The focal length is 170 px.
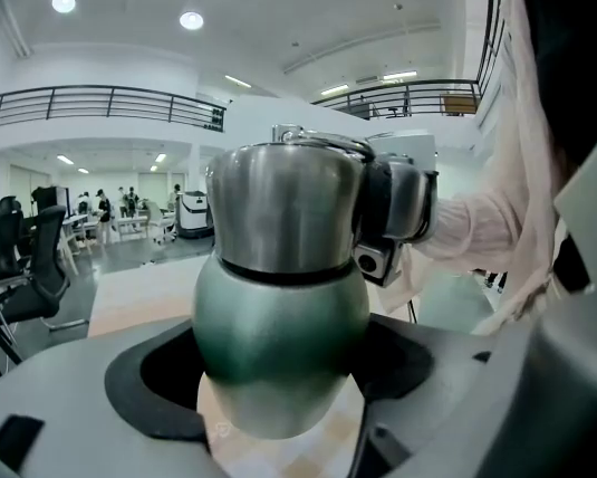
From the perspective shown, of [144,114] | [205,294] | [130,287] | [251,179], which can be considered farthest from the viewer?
[144,114]

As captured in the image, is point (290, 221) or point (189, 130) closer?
point (290, 221)

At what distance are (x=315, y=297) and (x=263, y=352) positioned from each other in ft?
0.18

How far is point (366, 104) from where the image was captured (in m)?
3.33

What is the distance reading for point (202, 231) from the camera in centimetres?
338.2

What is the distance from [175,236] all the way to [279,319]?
4.27m

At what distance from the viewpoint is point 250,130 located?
3.27 m

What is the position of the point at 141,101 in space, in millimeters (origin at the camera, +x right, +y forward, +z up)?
(-3551, 2175, 3246)

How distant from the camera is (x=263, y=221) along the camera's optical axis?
105 millimetres

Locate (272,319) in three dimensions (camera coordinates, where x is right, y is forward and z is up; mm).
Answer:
(-16, 105, -54)

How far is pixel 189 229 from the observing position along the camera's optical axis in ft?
10.46

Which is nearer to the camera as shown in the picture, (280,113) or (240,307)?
(240,307)

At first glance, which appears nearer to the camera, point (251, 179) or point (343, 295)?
point (251, 179)

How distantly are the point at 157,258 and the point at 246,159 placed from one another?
3118mm

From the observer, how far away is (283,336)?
106mm

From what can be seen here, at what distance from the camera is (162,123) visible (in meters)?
2.70

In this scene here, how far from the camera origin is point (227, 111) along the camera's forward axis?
12.003ft

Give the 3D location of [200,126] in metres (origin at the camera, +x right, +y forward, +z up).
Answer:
(-2.608, 3.569, 3.091)

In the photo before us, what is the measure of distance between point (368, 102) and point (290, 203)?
4936 mm

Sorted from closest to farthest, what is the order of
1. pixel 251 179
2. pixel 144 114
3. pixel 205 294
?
pixel 251 179 < pixel 205 294 < pixel 144 114

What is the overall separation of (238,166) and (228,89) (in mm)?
7668

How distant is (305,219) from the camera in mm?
108

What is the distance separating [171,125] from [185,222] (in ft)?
8.21
